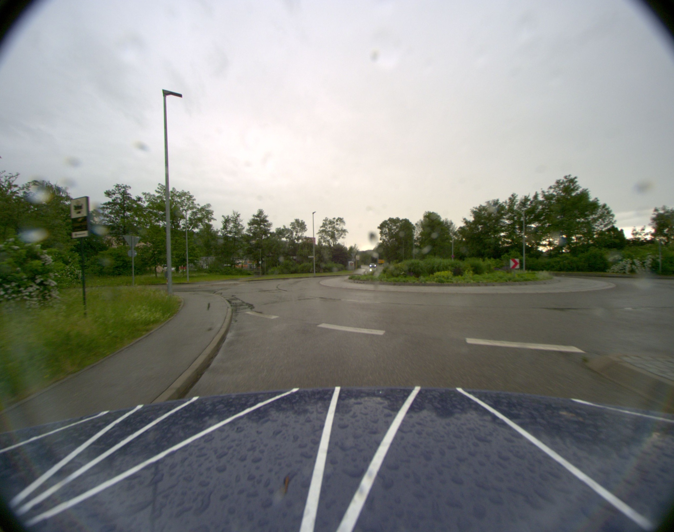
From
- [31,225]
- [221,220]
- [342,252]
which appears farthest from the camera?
[342,252]

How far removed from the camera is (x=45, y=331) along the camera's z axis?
4.53m

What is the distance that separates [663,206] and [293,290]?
158 feet

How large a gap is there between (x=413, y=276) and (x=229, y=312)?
10.8 meters

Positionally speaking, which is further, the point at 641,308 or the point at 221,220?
the point at 221,220

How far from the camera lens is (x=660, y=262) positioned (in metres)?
21.0

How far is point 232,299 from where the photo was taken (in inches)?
438

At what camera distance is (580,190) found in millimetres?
30597

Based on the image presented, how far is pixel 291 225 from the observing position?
65.5 meters

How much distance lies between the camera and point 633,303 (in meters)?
7.92

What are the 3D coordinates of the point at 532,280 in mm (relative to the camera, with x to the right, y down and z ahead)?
(11273, 673, 13751)

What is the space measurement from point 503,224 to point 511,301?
3617 centimetres

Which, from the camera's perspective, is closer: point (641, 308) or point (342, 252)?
point (641, 308)

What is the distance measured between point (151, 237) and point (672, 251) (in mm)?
55993

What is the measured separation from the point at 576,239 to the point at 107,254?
61292 millimetres

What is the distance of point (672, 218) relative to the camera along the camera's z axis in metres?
29.9

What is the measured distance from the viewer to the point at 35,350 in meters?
3.40

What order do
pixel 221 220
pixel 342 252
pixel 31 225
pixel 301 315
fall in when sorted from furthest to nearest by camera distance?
pixel 342 252 > pixel 221 220 > pixel 31 225 > pixel 301 315

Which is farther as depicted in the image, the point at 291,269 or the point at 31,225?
the point at 291,269

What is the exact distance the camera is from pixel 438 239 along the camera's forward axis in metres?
47.6

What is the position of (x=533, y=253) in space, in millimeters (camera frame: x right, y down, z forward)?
(28107, -2178, 34005)

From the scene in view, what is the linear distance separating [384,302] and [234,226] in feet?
150

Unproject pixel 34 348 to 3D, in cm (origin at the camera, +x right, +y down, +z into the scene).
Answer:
(-469, 124, 365)
